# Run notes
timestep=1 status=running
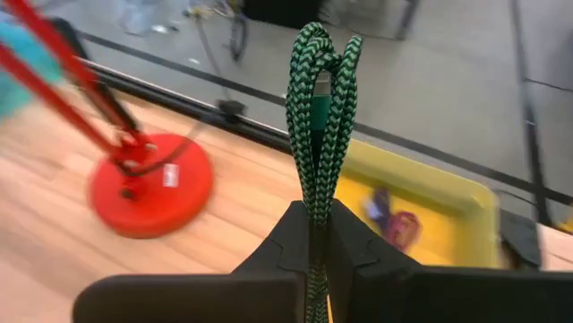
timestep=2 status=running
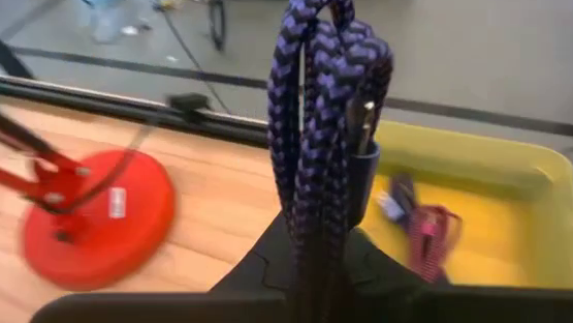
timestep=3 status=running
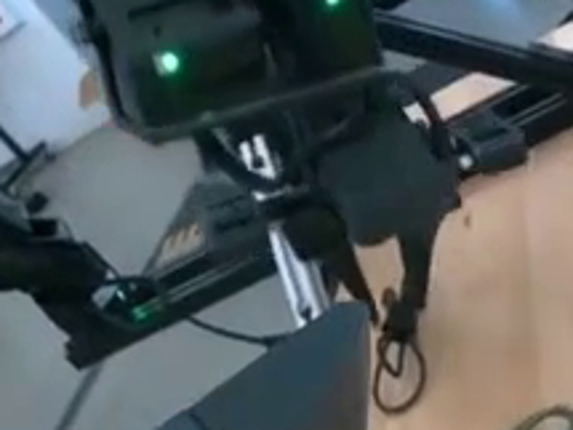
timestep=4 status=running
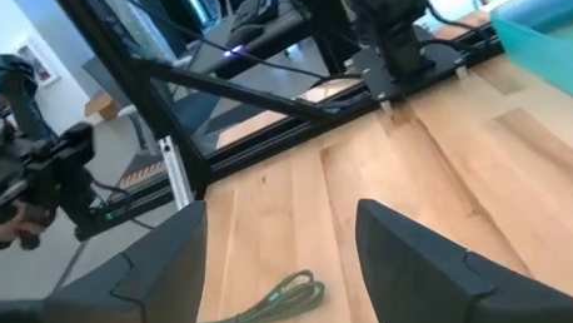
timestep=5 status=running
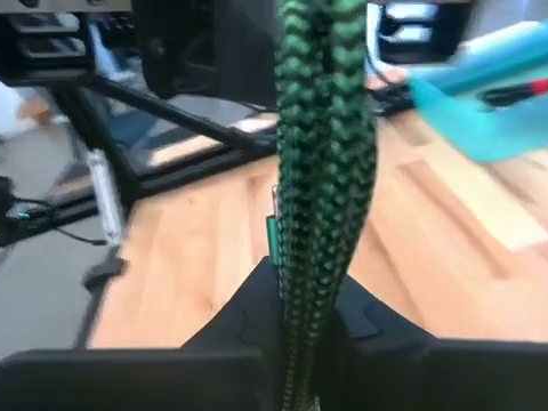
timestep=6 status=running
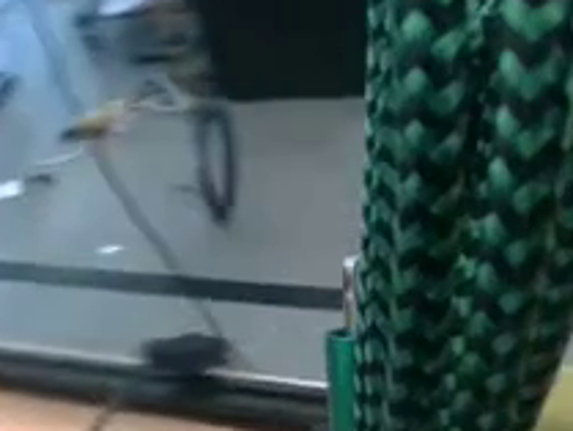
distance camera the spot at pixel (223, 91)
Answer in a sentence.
The camera is 2737mm from the spot at pixel (223, 91).
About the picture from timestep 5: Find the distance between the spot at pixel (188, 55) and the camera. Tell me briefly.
116mm, roughly.
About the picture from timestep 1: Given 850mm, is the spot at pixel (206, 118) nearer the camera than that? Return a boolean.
True
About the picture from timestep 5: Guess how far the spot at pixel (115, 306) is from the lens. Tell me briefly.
Somewhere near 427mm.
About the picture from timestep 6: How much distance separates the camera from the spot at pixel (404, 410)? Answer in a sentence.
It's roughly 65mm from the lens.
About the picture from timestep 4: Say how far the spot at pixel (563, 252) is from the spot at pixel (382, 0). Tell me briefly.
343mm or so.
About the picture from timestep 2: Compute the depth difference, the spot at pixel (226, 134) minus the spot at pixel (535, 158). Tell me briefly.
Roughly 108mm farther from the camera.
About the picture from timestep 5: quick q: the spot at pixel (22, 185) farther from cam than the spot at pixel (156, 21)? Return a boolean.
True
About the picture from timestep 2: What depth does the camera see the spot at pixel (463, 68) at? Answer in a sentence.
It's roughly 1770mm from the lens.
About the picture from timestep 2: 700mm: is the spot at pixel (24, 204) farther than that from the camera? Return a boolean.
False
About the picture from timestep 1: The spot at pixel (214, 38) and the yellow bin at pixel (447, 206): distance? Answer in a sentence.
My estimate is 2274mm.
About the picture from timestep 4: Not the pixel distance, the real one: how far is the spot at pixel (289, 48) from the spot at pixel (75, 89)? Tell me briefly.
About 4892mm apart.
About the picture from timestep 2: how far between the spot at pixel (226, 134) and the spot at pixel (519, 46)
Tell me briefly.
Roughly 2041mm in a straight line.
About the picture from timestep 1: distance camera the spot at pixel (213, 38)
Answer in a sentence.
The camera is 2253mm from the spot at pixel (213, 38).
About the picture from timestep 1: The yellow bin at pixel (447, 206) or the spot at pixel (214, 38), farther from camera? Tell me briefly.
The spot at pixel (214, 38), by depth.
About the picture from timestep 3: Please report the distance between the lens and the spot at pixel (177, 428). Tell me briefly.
74mm or so.
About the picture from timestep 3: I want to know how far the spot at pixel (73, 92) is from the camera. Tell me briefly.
Roughly 5690mm from the viewpoint.
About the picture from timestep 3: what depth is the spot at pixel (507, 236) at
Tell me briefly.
Depth: 539mm.
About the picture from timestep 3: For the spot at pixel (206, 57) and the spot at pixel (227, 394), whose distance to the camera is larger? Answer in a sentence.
I'd go with the spot at pixel (206, 57).
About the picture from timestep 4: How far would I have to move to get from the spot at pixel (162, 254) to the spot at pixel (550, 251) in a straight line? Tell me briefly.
Roughly 336mm in a straight line.
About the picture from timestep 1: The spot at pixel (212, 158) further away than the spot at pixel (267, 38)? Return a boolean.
False
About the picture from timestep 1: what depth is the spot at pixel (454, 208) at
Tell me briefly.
360mm.
